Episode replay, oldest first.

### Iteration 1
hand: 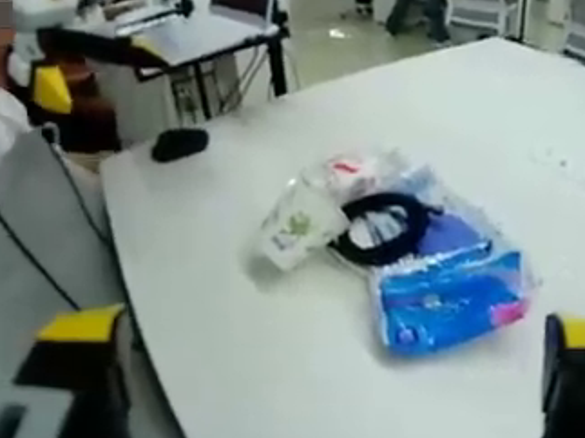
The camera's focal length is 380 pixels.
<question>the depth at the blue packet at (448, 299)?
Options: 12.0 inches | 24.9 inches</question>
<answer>12.0 inches</answer>
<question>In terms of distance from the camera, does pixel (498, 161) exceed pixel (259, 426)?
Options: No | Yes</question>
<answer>Yes</answer>

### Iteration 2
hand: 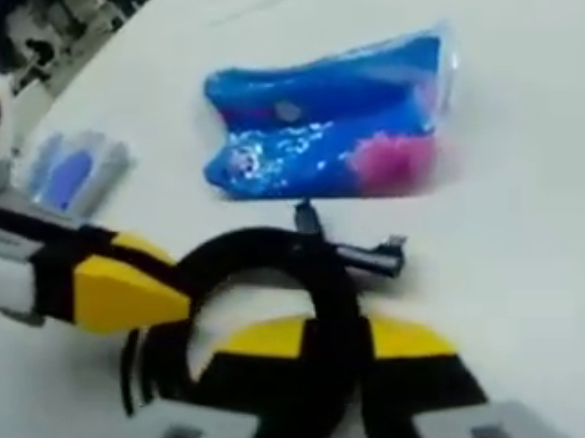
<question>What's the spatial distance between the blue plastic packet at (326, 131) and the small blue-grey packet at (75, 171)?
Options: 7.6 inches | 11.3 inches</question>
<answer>11.3 inches</answer>
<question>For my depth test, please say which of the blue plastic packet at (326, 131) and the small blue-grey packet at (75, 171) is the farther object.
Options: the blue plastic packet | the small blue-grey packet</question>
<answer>the small blue-grey packet</answer>

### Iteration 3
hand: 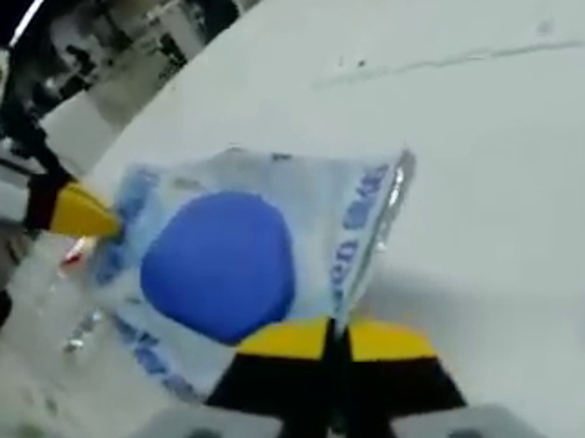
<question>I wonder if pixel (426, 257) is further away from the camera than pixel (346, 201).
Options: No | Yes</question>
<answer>Yes</answer>
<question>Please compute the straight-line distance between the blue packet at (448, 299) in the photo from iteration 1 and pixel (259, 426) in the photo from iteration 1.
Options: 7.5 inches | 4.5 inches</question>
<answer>7.5 inches</answer>
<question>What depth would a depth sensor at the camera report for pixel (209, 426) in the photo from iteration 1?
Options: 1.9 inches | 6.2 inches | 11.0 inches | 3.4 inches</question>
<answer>11.0 inches</answer>

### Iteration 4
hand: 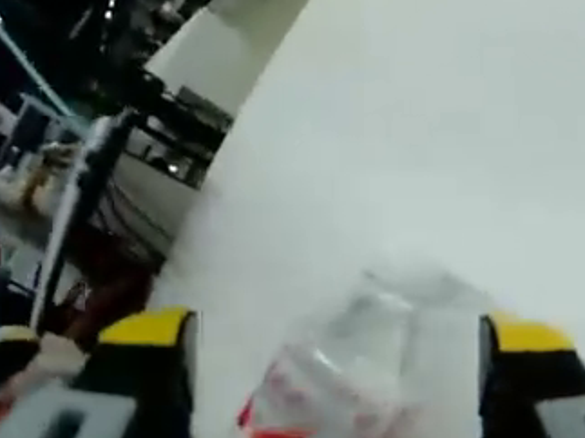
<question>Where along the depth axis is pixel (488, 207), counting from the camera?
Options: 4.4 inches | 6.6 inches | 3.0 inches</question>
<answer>6.6 inches</answer>
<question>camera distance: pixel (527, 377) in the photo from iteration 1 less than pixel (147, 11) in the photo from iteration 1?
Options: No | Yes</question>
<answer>Yes</answer>

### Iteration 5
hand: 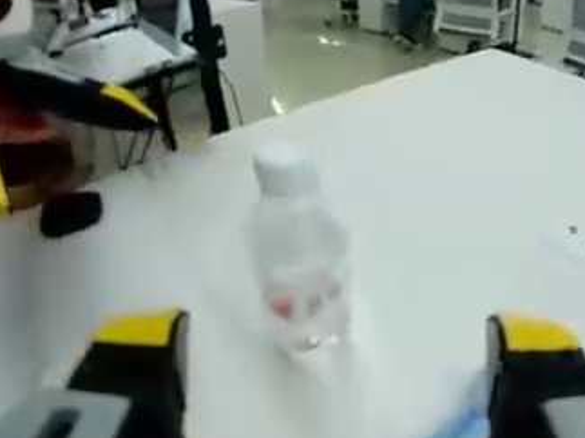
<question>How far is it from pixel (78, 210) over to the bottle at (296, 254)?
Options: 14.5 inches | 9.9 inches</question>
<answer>14.5 inches</answer>
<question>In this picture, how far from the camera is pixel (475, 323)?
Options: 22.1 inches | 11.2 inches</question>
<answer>11.2 inches</answer>
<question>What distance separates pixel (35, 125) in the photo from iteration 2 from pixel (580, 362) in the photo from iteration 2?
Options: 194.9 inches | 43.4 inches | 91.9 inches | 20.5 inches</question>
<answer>91.9 inches</answer>
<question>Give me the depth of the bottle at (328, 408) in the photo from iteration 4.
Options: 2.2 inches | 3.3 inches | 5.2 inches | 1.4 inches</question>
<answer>5.2 inches</answer>
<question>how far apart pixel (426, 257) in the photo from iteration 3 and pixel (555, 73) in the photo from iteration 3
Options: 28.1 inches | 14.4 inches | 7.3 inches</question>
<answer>7.3 inches</answer>
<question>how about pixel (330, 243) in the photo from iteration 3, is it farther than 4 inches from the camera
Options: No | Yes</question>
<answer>Yes</answer>
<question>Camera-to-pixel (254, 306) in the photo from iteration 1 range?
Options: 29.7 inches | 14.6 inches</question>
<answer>14.6 inches</answer>
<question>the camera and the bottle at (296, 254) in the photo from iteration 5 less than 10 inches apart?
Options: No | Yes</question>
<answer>Yes</answer>
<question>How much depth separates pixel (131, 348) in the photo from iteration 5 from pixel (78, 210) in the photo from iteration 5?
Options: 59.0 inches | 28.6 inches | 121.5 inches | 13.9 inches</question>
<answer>13.9 inches</answer>
